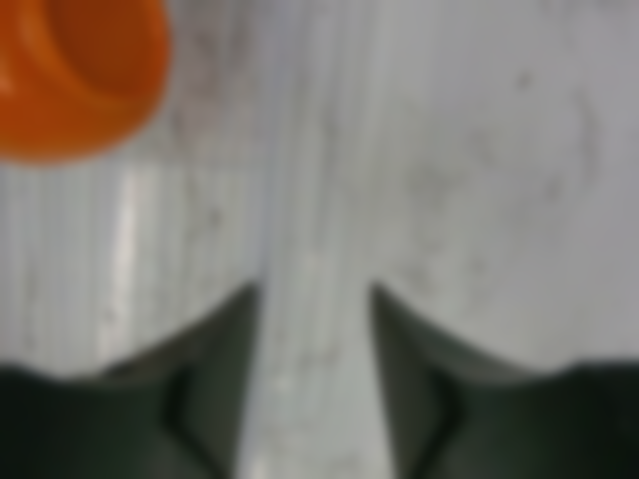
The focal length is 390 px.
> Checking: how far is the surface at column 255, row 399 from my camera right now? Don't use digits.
Twenty-nine centimetres.
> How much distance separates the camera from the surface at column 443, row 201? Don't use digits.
Twenty-eight centimetres.
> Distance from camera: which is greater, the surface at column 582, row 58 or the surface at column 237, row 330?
The surface at column 582, row 58.
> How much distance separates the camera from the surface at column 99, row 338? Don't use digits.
Twenty-seven centimetres.
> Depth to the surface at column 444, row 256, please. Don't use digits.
Twenty-eight centimetres.
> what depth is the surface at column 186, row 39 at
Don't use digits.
Twenty-four centimetres.
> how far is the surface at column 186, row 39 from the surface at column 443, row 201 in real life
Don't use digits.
Twenty centimetres.
